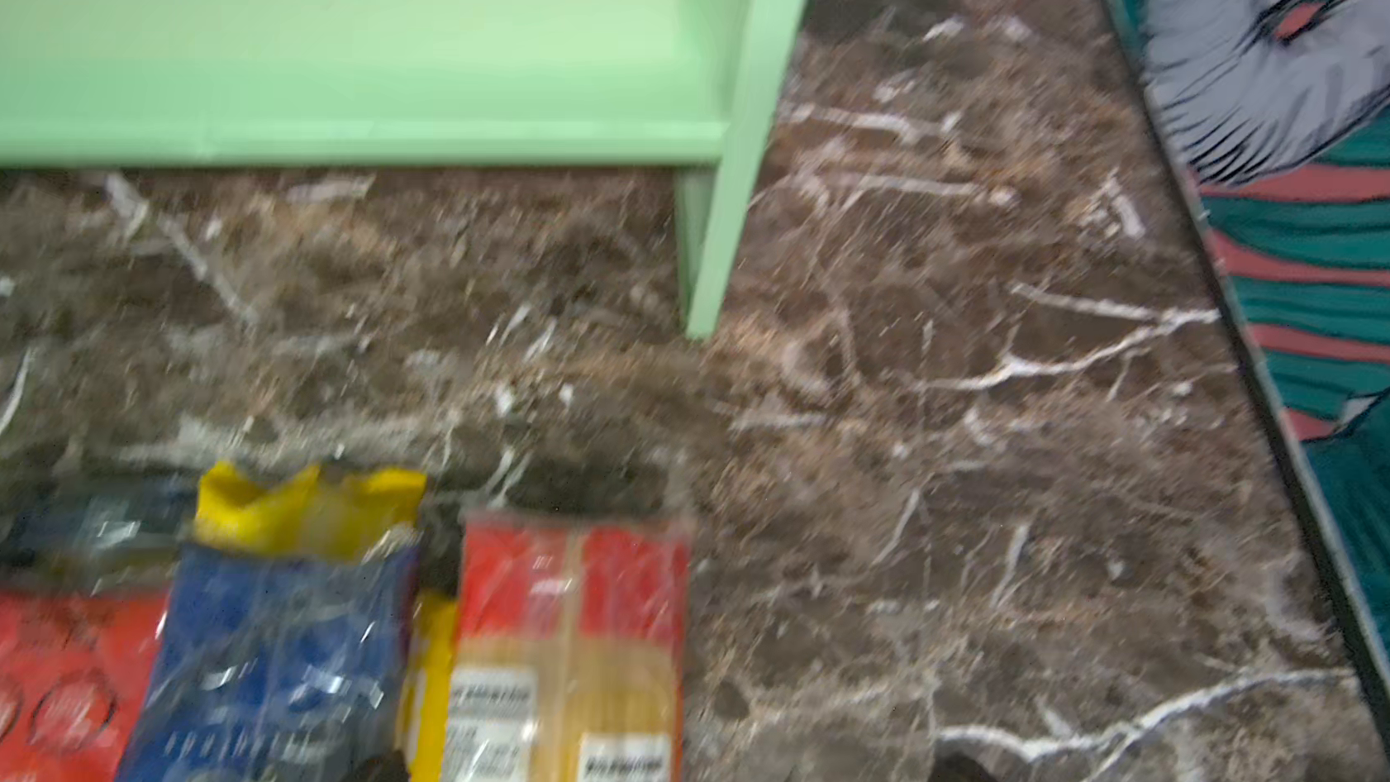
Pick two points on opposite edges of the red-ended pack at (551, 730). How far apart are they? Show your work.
Physical size ≈ 7.9 cm
Opposite edges: (446, 726), (681, 736)
Apparent size = sqrt((681 - 446)^2 + (736 - 726)^2) = 235 px
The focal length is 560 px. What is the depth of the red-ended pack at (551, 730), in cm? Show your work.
Distance = focal length * physical size / apparent size = 560 * 7.9 / 235 = 18.8 cm
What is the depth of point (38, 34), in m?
0.17
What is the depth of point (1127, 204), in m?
0.33
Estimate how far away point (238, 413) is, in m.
0.27
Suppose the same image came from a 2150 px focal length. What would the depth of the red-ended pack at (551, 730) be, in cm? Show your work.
Distance = focal length * physical size / apparent size = 2150 * 7.9 / 235 = 72.3 cm
